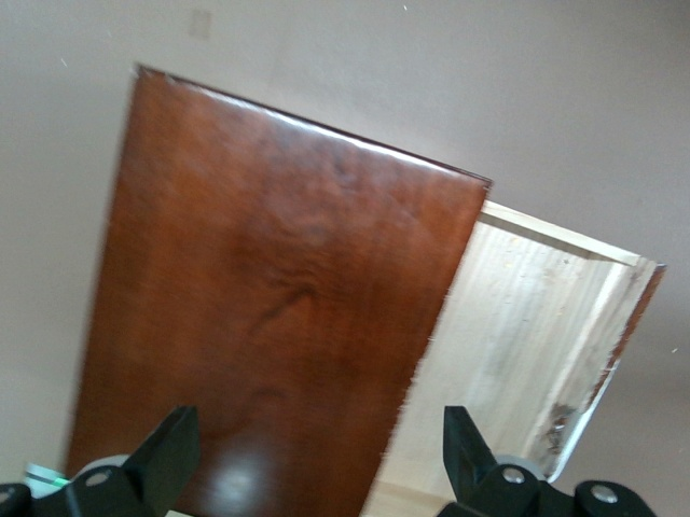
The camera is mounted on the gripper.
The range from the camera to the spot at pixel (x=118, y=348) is 32.6cm.
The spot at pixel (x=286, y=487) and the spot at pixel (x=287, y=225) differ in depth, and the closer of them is the spot at pixel (x=287, y=225).
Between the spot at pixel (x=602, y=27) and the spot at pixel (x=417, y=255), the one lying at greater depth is the spot at pixel (x=602, y=27).
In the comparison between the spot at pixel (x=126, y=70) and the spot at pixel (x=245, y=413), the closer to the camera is the spot at pixel (x=245, y=413).
